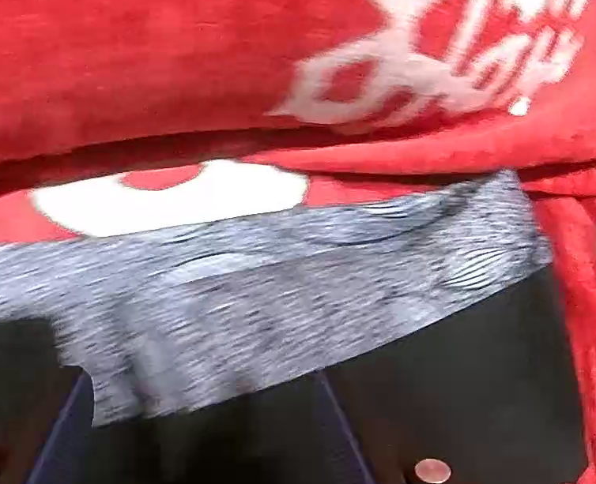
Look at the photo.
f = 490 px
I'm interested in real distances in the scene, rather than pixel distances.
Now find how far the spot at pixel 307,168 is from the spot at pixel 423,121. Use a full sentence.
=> In the real scene, the spot at pixel 423,121 and the spot at pixel 307,168 are separated by 6.3 cm, point to point.
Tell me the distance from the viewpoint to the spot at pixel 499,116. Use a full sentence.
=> The spot at pixel 499,116 lies at roughly 24.2 cm from the camera.
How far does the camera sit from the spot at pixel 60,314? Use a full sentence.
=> From the look of it, the spot at pixel 60,314 is 17.9 cm from the camera.
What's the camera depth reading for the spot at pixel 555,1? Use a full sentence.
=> The distance between the lens and the spot at pixel 555,1 is 17.5 cm.
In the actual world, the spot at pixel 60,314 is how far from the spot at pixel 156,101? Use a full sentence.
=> The distance of the spot at pixel 60,314 from the spot at pixel 156,101 is about 9.4 cm.
